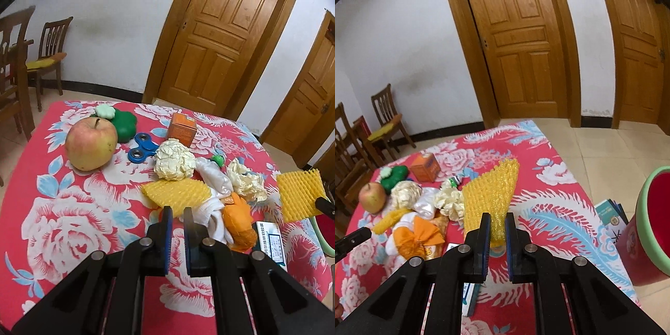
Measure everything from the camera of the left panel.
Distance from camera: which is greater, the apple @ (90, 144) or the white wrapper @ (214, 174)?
The white wrapper.
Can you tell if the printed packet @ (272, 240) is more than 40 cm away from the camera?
No.
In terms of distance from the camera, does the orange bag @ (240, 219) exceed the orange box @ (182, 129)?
No.
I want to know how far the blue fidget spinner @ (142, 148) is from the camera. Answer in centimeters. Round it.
About 25 cm.
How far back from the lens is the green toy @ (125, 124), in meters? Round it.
About 0.26 m.
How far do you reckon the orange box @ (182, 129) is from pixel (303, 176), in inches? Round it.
About 8 in.
